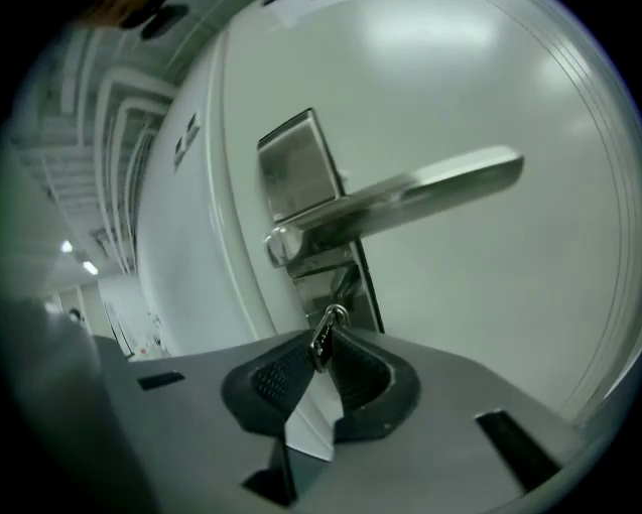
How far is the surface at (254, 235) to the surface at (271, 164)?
Approx. 0.075 meters.
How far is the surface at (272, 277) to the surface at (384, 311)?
Approx. 0.118 meters.
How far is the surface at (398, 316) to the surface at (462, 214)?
Approx. 0.108 meters.
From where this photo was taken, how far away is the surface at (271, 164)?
Approx. 0.133 meters.
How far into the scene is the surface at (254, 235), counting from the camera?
Approx. 0.156 meters.
